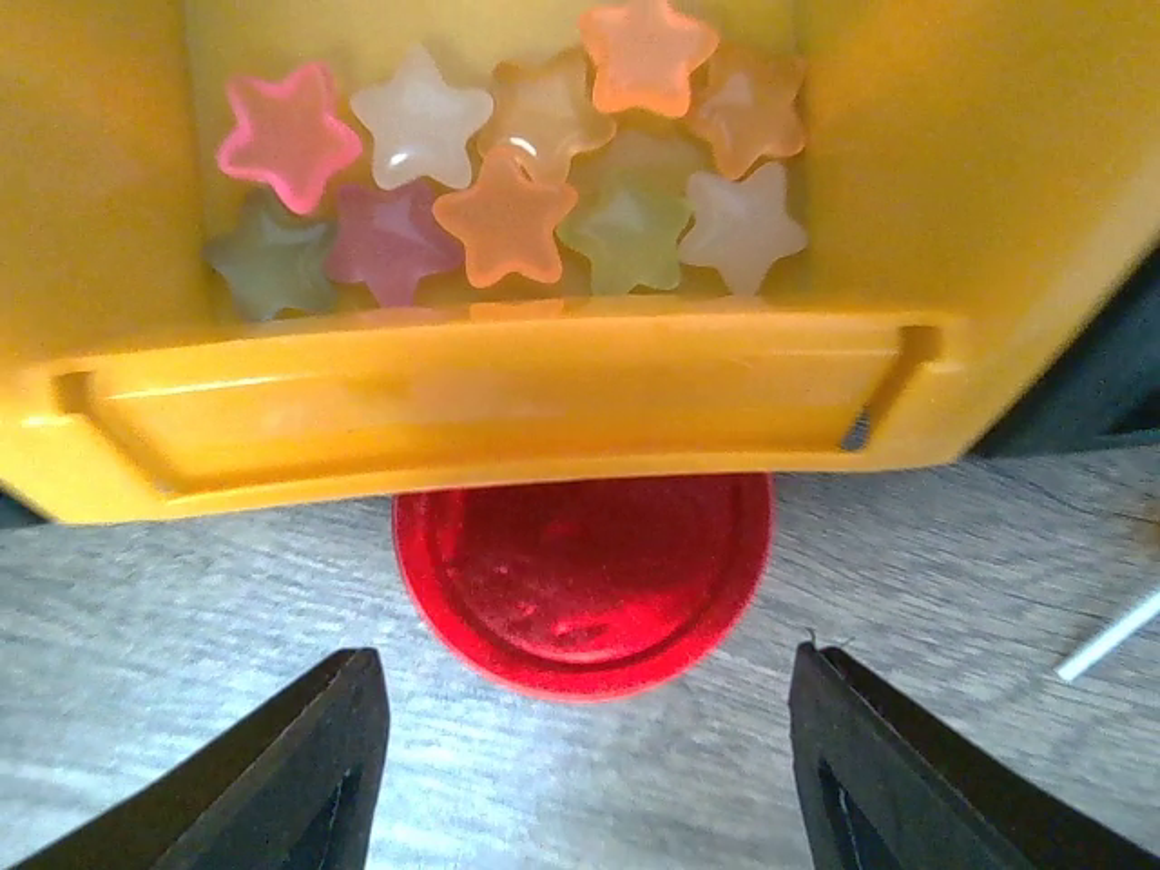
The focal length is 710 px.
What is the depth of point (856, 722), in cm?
7.9
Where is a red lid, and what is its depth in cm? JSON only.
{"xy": [586, 589], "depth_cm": 11.8}
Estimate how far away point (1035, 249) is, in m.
0.068
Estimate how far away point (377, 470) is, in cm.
8.8
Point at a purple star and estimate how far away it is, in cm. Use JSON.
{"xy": [388, 245], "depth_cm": 11.3}
